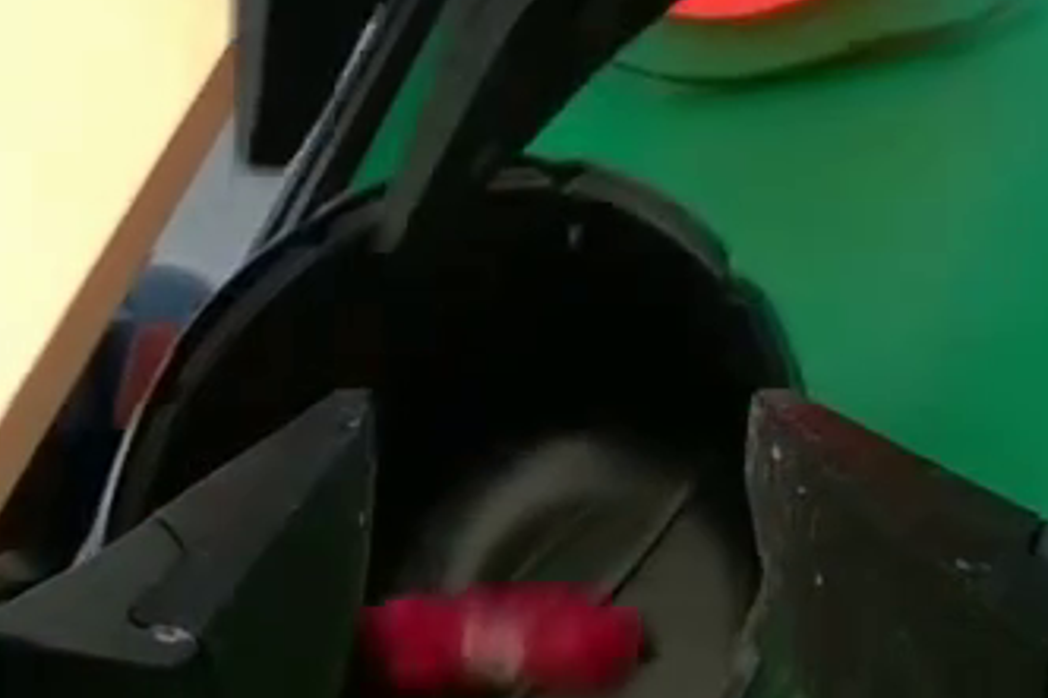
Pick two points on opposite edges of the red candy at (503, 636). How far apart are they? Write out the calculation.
Physical span: about 3.1 cm
Opposite edges: (503, 585), (503, 686)
Apparent span = 686 - 585 = 101 px
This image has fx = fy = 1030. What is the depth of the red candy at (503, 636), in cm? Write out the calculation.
Depth = focal length * physical span / apparent span = 1030 * 3.1 / 101 = 31.6 cm
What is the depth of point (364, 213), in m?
0.292
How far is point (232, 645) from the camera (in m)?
0.066
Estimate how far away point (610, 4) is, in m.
0.172
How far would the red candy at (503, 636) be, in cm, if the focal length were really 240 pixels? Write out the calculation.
Depth = focal length * physical span / apparent span = 240 * 3.1 / 101 = 7.4 cm
